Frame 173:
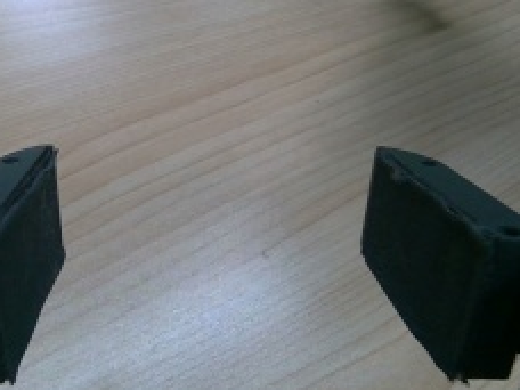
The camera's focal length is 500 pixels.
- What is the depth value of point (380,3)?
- approximately 28.3 cm
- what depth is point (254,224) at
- approximately 17.8 cm
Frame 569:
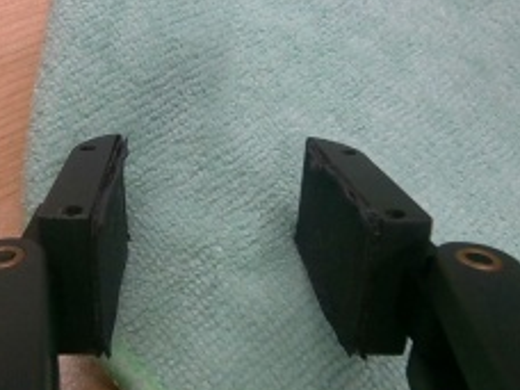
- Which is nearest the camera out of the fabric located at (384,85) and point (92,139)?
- point (92,139)
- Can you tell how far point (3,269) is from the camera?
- approximately 6.3 cm
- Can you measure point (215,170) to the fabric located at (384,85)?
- approximately 5.2 cm
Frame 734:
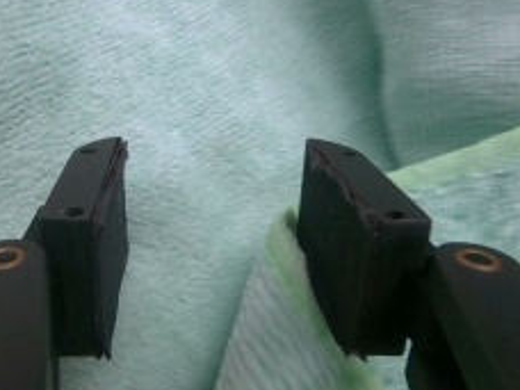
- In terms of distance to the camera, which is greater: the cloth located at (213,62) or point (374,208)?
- the cloth located at (213,62)
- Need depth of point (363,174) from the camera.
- approximately 8.8 cm
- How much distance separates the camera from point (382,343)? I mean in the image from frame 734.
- approximately 7.9 cm
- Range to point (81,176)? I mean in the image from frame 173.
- approximately 17.7 cm
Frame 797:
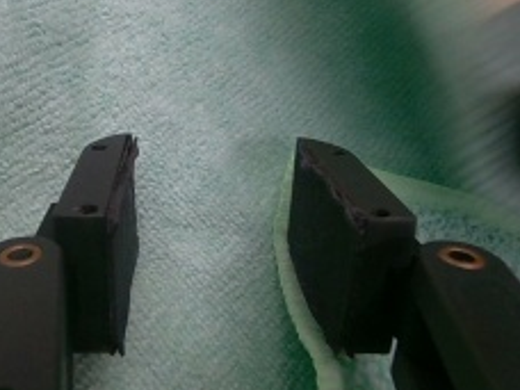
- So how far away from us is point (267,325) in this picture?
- approximately 9.5 cm
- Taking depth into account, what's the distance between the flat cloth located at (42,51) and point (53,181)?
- approximately 3.0 cm
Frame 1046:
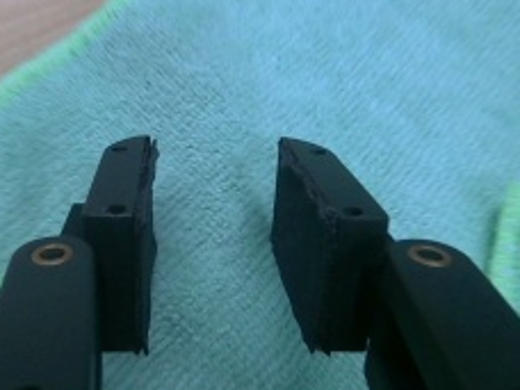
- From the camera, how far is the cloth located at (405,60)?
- approximately 14.3 cm
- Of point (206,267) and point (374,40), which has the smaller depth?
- point (206,267)
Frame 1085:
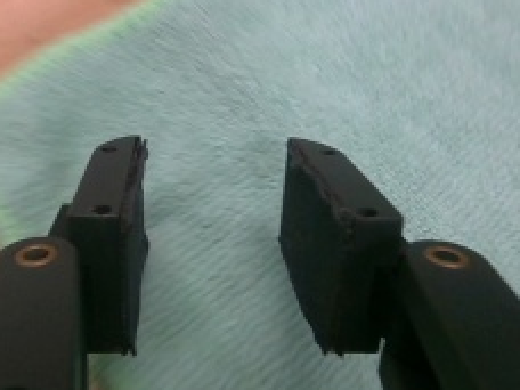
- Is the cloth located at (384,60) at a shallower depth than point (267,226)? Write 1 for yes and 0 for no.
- 0
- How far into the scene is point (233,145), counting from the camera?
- approximately 11.1 cm
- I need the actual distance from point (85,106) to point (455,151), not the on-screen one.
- approximately 9.7 cm
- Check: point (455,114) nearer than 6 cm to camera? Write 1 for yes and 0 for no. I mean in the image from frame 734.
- 0
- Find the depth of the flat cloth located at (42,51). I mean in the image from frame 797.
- approximately 10.1 cm
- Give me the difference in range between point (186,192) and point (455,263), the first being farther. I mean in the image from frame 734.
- approximately 3.2 cm
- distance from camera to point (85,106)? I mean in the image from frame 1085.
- approximately 11.4 cm
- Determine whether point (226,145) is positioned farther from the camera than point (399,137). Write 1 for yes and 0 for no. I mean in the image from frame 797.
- 0
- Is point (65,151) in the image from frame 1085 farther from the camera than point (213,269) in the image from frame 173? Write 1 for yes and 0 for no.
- 0
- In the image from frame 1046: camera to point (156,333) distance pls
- approximately 9.3 cm
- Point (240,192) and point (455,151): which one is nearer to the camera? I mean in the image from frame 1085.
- point (240,192)
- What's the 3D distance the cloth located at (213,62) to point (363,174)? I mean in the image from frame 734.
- approximately 6.2 cm
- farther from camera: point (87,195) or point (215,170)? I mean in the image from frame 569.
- point (215,170)
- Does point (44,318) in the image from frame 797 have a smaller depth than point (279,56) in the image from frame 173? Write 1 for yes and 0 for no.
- 1
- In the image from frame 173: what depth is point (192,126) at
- approximately 20.2 cm
